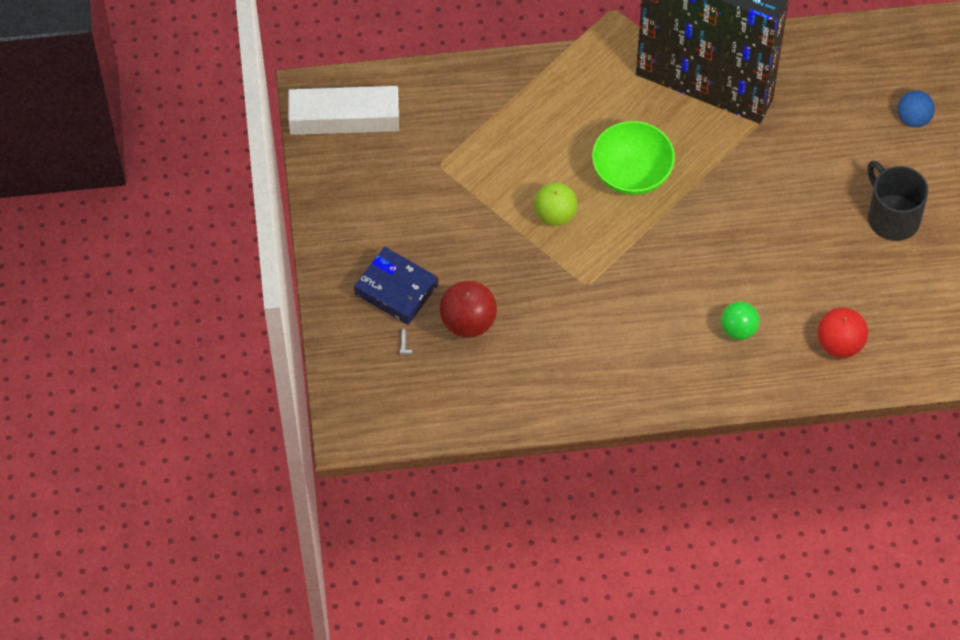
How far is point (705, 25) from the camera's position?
166.72 inches

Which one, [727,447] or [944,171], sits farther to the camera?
[727,447]

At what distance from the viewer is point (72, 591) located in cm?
505.4

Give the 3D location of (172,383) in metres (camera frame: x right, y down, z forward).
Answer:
(-0.562, 0.116, 5.247)

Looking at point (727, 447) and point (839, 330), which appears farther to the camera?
point (727, 447)

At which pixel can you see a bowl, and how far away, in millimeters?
(633, 158), 4360 millimeters

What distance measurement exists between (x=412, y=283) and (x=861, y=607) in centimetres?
124.1

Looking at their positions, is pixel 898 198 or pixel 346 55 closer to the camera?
pixel 898 198

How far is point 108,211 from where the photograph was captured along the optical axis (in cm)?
541.9

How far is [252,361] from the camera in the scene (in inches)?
207.36

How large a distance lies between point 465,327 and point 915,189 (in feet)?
2.34

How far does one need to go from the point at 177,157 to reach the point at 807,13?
4.140 ft

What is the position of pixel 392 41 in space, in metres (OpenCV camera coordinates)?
(-0.171, -0.543, 5.597)

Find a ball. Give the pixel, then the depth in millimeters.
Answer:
(916, 109), 4342 millimeters

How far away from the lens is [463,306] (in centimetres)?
416.0

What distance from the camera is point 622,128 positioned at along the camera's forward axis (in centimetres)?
434.5

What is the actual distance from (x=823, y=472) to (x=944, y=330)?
97.0cm

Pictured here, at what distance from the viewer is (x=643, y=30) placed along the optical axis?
4320 millimetres

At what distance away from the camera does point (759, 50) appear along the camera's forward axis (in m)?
4.22
